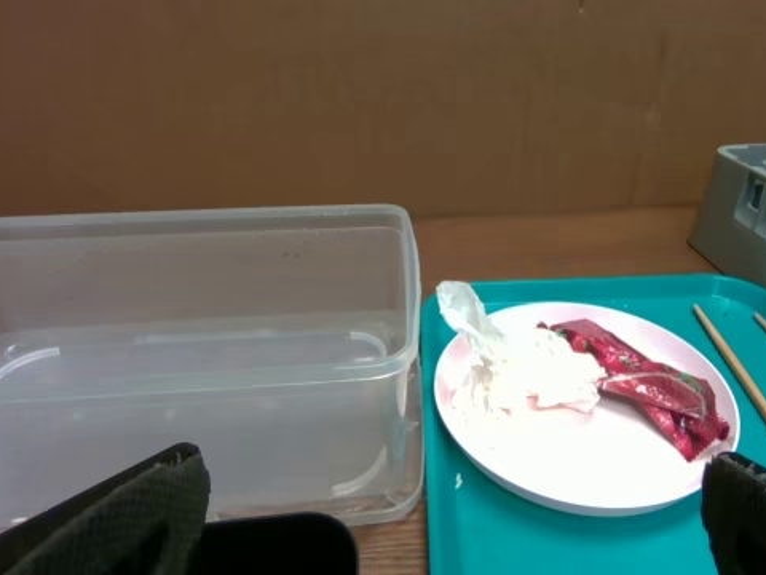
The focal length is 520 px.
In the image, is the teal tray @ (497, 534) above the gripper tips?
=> No.
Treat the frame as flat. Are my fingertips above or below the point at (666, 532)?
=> In the frame, the fingertips are above the point at (666, 532).
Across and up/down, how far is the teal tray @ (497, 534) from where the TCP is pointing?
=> Go 20 millimetres right and 155 millimetres down.
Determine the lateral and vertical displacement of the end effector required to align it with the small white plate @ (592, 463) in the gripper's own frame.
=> Move 77 millimetres right and 148 millimetres down.
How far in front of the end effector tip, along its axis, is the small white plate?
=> About 151 millimetres, forward only.
